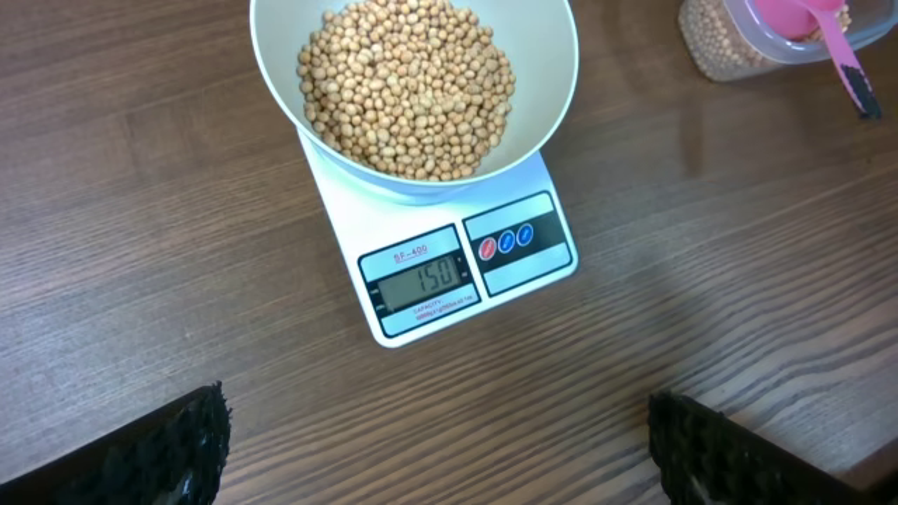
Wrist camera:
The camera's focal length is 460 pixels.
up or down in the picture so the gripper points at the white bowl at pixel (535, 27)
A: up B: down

A: up

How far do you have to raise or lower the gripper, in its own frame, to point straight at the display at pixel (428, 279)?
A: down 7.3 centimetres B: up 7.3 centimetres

A: down 7.3 centimetres

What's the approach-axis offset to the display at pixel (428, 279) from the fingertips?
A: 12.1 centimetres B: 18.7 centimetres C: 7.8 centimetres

B: 18.7 centimetres

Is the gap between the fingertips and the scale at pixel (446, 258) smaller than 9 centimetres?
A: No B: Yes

A: No

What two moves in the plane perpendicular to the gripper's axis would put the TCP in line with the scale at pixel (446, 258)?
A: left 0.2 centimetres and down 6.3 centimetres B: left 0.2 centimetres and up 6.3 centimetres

A: left 0.2 centimetres and down 6.3 centimetres

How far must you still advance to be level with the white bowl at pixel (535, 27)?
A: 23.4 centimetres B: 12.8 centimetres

A: 23.4 centimetres

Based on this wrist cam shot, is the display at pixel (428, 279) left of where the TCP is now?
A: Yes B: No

A: Yes

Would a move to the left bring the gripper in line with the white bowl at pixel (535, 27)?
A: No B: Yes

A: No

